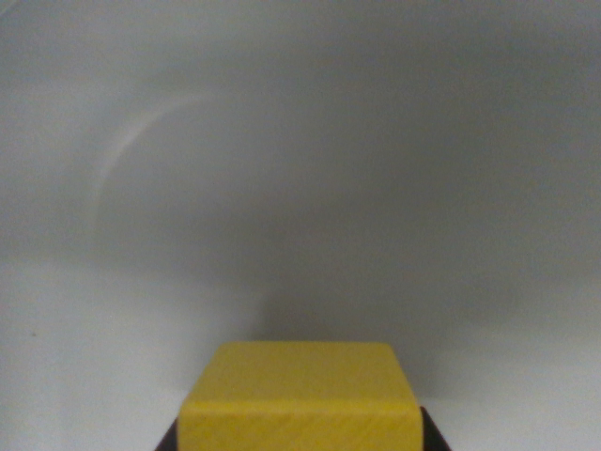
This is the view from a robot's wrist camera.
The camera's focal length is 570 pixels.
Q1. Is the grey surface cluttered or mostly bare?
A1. Mostly bare

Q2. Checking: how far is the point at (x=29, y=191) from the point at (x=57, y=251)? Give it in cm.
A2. 1.7 centimeters

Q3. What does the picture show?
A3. A yellow block with dark parts at its sides sits at the bottom edge, in front of a smooth, pale grey surface with soft shading and a faint curved line.

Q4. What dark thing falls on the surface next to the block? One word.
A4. Shadow

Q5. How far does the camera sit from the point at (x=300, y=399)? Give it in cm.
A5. 11.2 centimeters

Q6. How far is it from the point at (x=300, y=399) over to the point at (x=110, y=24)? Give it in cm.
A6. 10.4 centimeters

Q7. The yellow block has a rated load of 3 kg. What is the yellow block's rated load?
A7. 3 kg

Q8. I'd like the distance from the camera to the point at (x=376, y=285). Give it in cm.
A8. 15.1 centimeters

